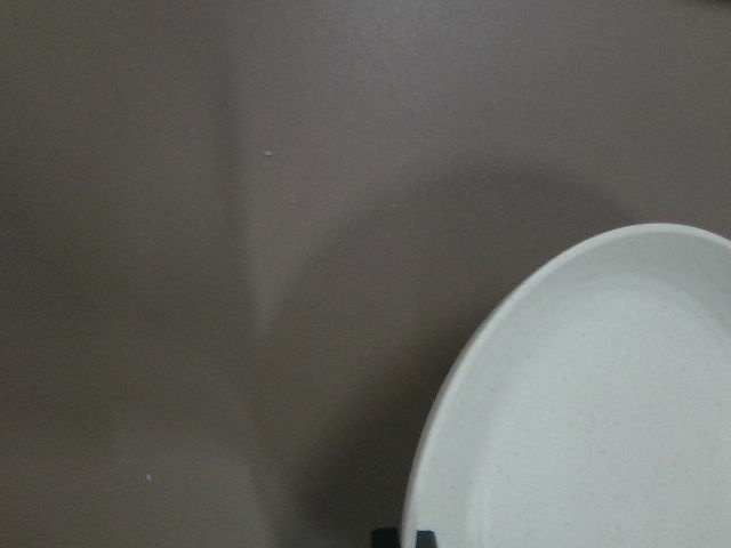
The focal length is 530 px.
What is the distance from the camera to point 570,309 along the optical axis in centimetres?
18.2

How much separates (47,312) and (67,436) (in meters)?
0.041

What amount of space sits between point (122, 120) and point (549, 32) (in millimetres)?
169

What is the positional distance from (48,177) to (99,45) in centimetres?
4.5

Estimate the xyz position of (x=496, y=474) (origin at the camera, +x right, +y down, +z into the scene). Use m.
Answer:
(0.042, 0.064, 0.173)

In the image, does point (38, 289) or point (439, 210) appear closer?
point (38, 289)

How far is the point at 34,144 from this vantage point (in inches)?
6.51

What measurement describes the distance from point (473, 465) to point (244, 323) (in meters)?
0.090

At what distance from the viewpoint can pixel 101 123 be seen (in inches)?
6.71

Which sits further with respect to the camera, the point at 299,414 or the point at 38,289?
the point at 299,414

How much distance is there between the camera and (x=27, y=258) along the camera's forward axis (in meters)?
0.166

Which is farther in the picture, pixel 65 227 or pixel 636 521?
pixel 636 521

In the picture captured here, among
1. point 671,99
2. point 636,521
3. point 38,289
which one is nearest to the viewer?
point 38,289

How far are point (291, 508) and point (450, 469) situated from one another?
6.6 centimetres

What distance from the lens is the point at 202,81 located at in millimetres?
179

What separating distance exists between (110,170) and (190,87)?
0.038m

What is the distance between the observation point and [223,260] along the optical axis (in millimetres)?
184

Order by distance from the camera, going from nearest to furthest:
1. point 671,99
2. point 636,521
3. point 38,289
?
1. point 38,289
2. point 636,521
3. point 671,99

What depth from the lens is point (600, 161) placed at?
0.230 meters

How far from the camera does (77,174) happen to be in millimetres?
169

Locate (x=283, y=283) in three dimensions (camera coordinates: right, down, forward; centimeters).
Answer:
(-3.0, 0.2, 19.1)

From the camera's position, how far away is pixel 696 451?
20.1 cm

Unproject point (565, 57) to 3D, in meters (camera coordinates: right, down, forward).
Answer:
(0.084, -0.092, 0.222)
